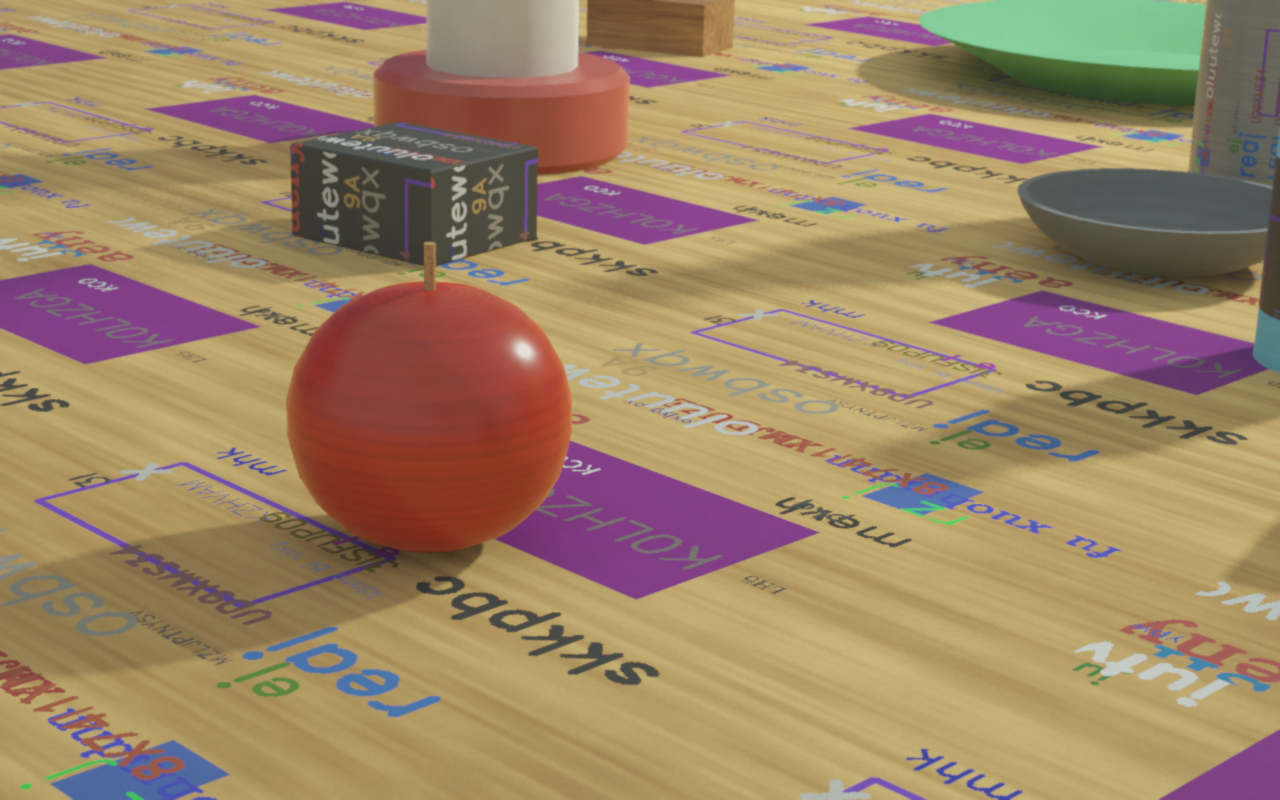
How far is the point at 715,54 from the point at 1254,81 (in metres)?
0.408

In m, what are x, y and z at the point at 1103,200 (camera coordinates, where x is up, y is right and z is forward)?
(0.071, 0.165, 0.786)

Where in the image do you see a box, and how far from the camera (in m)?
[414, 192], 0.715 m

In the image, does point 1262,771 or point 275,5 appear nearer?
point 1262,771

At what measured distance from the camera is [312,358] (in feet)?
1.540

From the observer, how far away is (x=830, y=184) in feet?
2.810

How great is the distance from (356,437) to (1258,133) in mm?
449

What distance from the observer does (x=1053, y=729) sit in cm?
41.2

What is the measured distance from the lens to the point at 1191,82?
1.010 meters

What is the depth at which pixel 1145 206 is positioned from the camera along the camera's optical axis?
0.787m

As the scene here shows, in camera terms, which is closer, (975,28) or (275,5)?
(975,28)

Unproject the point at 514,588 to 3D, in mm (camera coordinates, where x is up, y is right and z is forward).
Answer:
(-40, -27, 468)

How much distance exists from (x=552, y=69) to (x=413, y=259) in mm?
173

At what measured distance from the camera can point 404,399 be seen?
45.5 cm

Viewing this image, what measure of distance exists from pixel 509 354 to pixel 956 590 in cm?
10.8

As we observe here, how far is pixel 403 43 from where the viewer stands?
115.6 cm

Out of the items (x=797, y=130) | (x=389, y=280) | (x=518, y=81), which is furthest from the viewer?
(x=797, y=130)

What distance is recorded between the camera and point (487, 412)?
458 millimetres
